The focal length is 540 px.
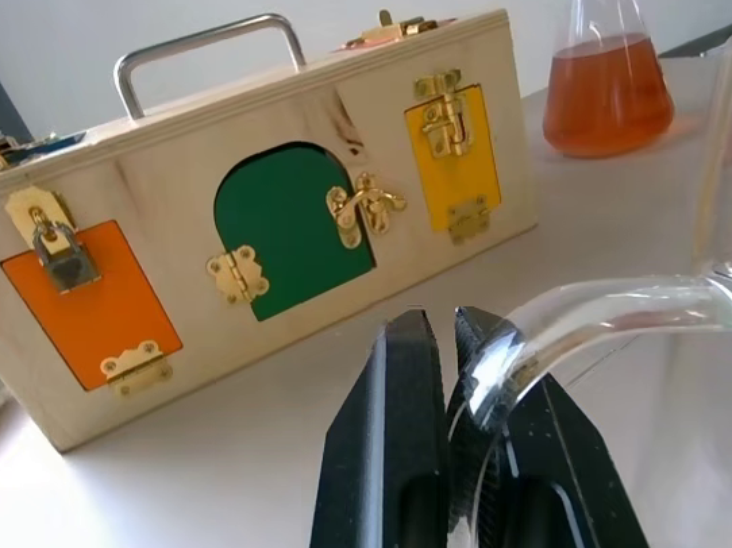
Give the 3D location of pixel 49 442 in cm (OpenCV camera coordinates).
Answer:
(-14.8, 7.9, 25.3)

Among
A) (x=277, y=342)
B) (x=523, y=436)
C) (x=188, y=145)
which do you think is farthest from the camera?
(x=277, y=342)

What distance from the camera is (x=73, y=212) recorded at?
0.227m

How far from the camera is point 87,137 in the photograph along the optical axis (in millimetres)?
257

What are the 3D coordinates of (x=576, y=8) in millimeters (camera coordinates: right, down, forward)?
(146, -185, 369)

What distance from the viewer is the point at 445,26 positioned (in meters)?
0.268

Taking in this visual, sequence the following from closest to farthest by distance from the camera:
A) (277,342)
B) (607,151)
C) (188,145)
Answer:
(188,145)
(277,342)
(607,151)

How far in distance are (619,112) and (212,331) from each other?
1.029 ft

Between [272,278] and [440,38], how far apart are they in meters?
0.146

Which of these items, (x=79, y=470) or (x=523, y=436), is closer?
(x=523, y=436)

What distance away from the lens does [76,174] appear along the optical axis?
8.79 inches

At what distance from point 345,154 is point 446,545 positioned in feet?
0.727

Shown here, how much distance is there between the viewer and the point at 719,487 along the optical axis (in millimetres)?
149

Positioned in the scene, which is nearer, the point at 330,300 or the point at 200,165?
the point at 200,165

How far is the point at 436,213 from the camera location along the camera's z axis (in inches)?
11.60

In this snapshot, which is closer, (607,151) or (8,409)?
(8,409)

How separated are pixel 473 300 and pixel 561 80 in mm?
216

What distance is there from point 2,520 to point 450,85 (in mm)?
284

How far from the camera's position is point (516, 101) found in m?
0.294

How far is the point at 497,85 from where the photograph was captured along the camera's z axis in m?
0.286

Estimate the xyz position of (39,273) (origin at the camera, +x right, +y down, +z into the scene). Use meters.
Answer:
(-0.136, 0.000, 0.227)

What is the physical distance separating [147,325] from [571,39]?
33.7 centimetres

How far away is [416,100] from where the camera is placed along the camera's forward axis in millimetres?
270
